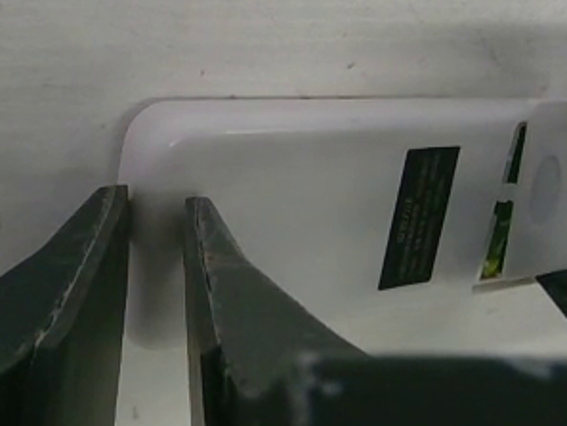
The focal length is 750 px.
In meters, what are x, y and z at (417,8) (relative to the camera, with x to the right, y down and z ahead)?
(0.032, -0.050, 0.185)

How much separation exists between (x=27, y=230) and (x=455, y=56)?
0.380 feet

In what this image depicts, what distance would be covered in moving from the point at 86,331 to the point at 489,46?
0.483 feet

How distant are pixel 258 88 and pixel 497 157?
63 mm

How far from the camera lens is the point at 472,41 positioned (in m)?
0.199

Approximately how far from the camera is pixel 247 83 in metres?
0.168

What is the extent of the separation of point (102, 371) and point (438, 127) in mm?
102

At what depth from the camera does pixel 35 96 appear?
0.142 metres

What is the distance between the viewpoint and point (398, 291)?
0.193 m

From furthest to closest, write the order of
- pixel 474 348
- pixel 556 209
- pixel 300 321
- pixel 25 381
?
pixel 474 348 → pixel 556 209 → pixel 300 321 → pixel 25 381

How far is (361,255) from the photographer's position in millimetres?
182

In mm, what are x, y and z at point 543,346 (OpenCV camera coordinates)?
(87, 44, 274)

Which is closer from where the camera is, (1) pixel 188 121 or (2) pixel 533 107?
(1) pixel 188 121

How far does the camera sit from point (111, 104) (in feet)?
0.498

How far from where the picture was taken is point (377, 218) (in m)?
0.180

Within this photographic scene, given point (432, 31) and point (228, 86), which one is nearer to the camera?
point (228, 86)

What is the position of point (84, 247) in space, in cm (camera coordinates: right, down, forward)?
(-2.9, 0.5, 11.0)

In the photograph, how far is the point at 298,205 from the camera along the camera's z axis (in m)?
0.167

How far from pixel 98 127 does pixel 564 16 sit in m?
0.136

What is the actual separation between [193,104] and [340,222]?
0.144 ft

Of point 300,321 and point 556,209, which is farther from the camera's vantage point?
point 556,209

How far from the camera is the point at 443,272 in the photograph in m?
0.199

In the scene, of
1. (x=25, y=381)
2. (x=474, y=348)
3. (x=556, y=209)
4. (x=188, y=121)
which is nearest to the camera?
(x=25, y=381)
